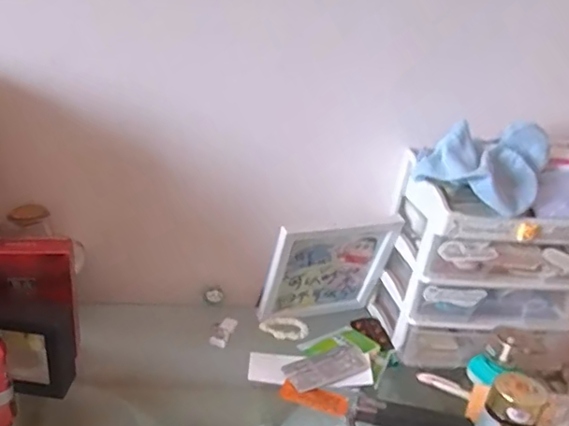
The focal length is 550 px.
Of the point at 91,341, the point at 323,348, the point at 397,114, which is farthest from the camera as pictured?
the point at 397,114

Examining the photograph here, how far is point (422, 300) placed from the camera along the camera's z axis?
2.323 feet

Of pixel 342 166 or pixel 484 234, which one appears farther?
pixel 342 166

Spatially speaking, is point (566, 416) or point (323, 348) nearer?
point (566, 416)

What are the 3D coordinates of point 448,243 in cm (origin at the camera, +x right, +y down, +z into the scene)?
(18.5, 3.9, 68.3)

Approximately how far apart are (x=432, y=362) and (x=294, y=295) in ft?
0.662

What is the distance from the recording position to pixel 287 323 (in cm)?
77.9

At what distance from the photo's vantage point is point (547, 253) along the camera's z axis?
0.712 metres

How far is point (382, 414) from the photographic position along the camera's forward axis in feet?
2.029

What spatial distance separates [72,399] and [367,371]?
466mm

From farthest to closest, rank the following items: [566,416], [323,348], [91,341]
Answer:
1. [91,341]
2. [323,348]
3. [566,416]

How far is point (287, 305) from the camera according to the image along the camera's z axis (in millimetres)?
798

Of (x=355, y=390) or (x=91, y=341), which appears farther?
(x=91, y=341)

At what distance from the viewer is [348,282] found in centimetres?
82.4

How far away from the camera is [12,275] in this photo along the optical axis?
59.9 cm

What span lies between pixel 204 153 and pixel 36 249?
0.285 meters

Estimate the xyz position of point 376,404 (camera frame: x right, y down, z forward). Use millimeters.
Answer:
(102, 221, 636)

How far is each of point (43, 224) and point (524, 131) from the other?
0.604m

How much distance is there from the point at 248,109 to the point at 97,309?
0.370 metres

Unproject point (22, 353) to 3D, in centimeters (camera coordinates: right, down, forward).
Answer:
(-31.1, 16.7, 59.9)

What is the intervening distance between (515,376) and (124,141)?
53.9 cm

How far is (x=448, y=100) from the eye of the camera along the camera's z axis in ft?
2.923

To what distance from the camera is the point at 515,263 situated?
718 millimetres
